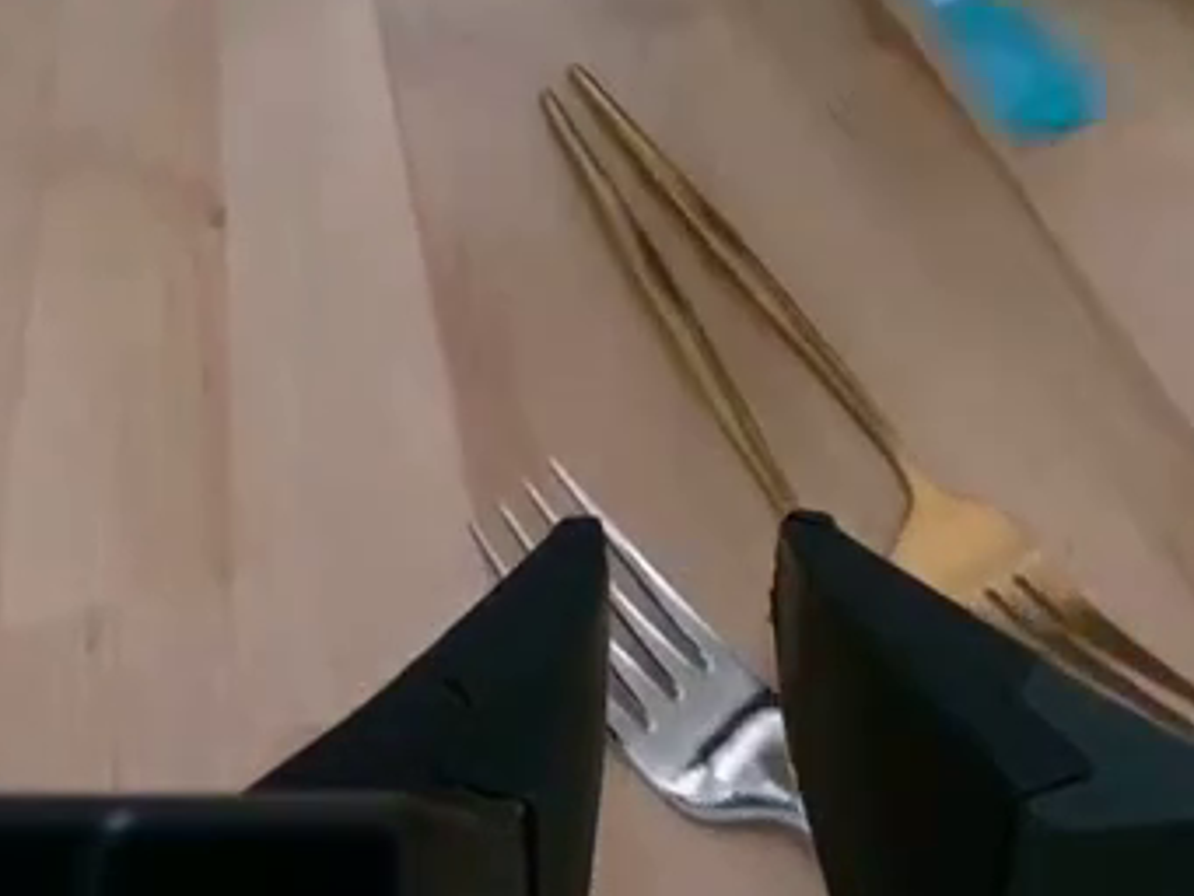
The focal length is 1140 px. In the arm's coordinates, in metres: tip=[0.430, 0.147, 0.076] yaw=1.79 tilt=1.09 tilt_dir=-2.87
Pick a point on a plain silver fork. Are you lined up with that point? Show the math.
Plain silver fork: at (656, 708)
Spot straight below the gripper: (720, 861)
Offset right in the picture ≈ -0.009 m
Offset up in the picture ≈ 0.025 m
Picture right, in the arm's axes = (cos(yaw), sin(yaw)) = (cos(1.79), sin(1.79)) = (-0.217, 0.976)
Picture up, in the arm's axes = (-sin(yaw), cos(yaw)) = (-0.976, -0.217)
Move = offset right * picture right + offset up * picture up = -0.009 * (-0.217, 0.976) + 0.025 * (-0.976, -0.217) = (-0.022, -0.014) m
New position = tip + move = (0.430, 0.147) + (-0.022, -0.014) = (0.408, 0.133) m
Distance to move = sqrt((-0.022)^2 + (-0.014)^2) = 0.026 m
Lined up (within 0.02 m)? 0.026 >= 0.02, so no
